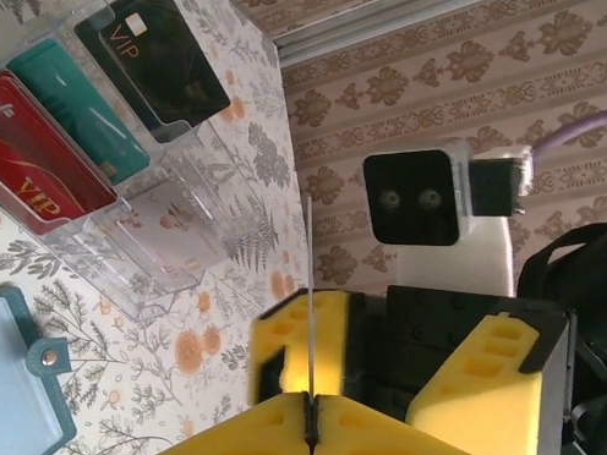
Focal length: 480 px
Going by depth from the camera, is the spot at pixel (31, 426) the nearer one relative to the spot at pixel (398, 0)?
Yes
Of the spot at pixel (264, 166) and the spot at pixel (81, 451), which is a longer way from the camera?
The spot at pixel (264, 166)
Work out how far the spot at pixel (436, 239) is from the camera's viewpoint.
19.7 cm
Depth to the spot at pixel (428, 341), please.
19.8 cm
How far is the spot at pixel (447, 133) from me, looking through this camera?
76.2 cm
